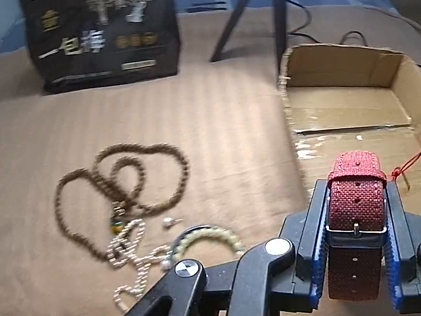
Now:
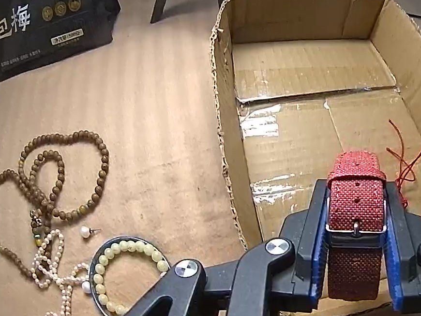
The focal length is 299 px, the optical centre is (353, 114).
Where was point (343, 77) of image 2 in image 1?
[371, 117]
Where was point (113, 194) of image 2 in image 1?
[193, 193]
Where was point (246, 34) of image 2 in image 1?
[297, 79]
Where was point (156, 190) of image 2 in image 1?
[230, 192]
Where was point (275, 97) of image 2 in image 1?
[321, 130]
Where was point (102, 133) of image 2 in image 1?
[181, 147]
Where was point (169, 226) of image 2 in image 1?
[243, 218]
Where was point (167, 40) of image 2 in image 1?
[229, 77]
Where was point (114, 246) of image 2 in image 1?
[194, 232]
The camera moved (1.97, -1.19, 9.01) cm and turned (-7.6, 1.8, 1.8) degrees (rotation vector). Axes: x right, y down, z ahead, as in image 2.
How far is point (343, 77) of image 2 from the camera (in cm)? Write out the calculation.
Same point in image 1: (371, 117)
Lens distortion: small
With the camera's turn undone = (371, 117) rotated by (7.6, -1.8, -1.8) degrees = (361, 77)
Parallax in x = 361 - 343 = 18 px
Pixels from centre = 361 - 353 = 8 px
Depth = (focal length * move right - pixels from centre * move ahead) / parallax = (299 * 1.97 - 8 * 9.01) / 18 = (589.03 - 72.08) / 18 = 516.95 / 18 = 28.7 cm
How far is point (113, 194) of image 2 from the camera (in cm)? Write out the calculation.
Same point in image 1: (193, 193)
Lens distortion: too large to triangulate
Estimated depth ~ 16.3 cm
